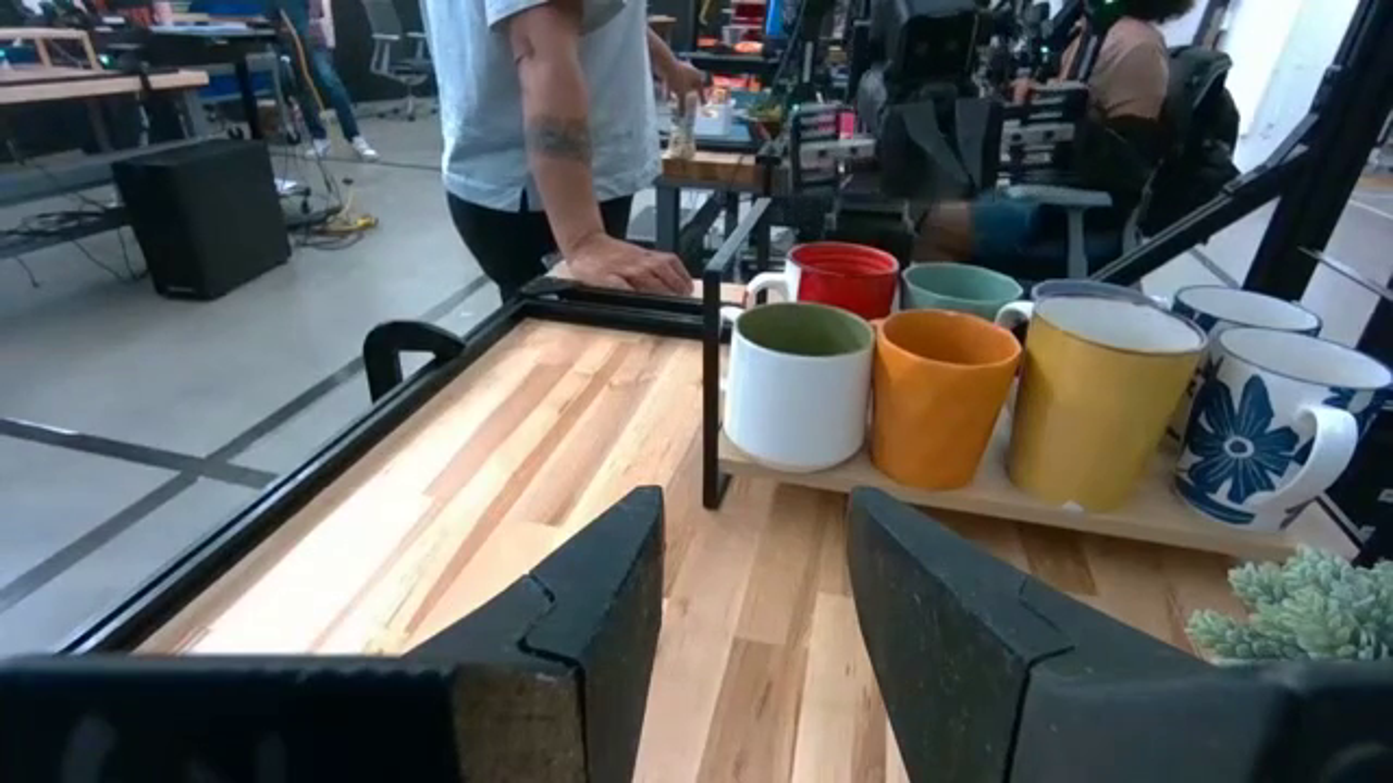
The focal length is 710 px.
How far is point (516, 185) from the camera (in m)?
1.13
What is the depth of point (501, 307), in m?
0.81
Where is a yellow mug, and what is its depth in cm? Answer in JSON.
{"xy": [1104, 403], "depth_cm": 40.9}
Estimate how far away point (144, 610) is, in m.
0.40
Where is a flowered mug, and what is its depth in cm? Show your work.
Location: (1263, 425)
Edges: (1259, 530), (1305, 333)
Size in pixels = √((1305 − 1259)² + (530 − 333)²) = 202 px
Real size ≈ 12.5 cm
Depth = focal length × real size ÷ size in pixels = 710 × 12.5 ÷ 202 = 43.9 cm
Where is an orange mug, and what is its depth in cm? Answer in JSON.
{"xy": [947, 396], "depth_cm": 42.5}
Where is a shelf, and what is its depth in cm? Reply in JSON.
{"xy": [980, 494], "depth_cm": 46.8}
